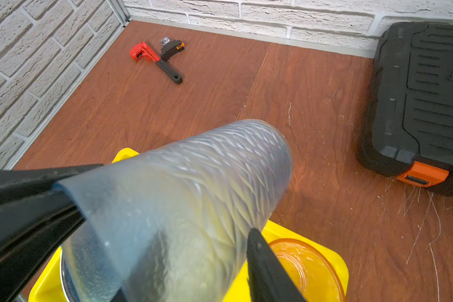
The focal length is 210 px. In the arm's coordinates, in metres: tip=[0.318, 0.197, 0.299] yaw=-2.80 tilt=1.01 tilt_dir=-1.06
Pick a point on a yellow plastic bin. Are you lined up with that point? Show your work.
Yellow plastic bin: pixel (46, 295)
Spot straight below the gripper: (203, 241)
Gap right in the image ≈ -0.289 m
Gap up in the image ≈ -0.058 m
Image right, in the arm's axes = (cos(yaw), sin(yaw)) = (cos(-2.80), sin(-2.80)) = (-0.942, -0.335)
Image up, in the arm's axes = (-sin(yaw), cos(yaw)) = (0.335, -0.942)
Move = gap right × image right + gap up × image up = -0.289 × (-0.942, -0.335) + (-0.058) × (0.335, -0.942) = (0.253, 0.151) m
Target = tip + move = (0.318, 0.197) + (0.253, 0.151) = (0.571, 0.348) m
Distance to move = √(0.253² + 0.151²) = 0.295 m
Lined up (within 0.02 m)? 0.295 ≥ 0.02, so no
